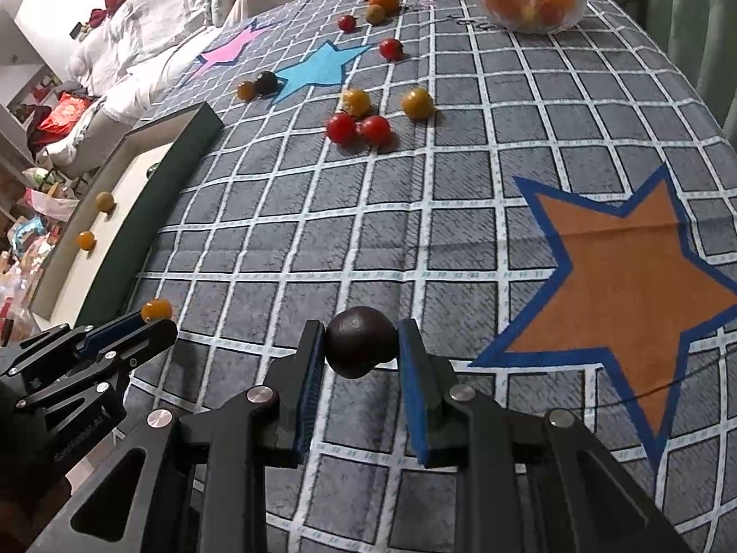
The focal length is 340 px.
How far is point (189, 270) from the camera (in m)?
0.22
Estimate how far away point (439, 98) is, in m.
0.23
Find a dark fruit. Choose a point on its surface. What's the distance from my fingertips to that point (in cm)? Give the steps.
Where the fingertips would meet: pixel (361, 339), depth ≈ 12.9 cm
Dark fruit: pixel (359, 337), depth ≈ 11.2 cm
Ahead = object depth − fingertip depth = 11.2 − 12.9 = -1.7 cm
Right of the fingertips ≈ -0.1 cm
Down from the fingertips ≈ -0.6 cm
Total distance = √(ahead² + right² + down²) = √((-1.7)² + (-0.1)² + (-0.6)²) = 1.8 cm
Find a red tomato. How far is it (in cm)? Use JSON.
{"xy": [374, 128], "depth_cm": 20.9}
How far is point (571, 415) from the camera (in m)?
0.06
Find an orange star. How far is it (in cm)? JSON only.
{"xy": [629, 296], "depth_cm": 11.6}
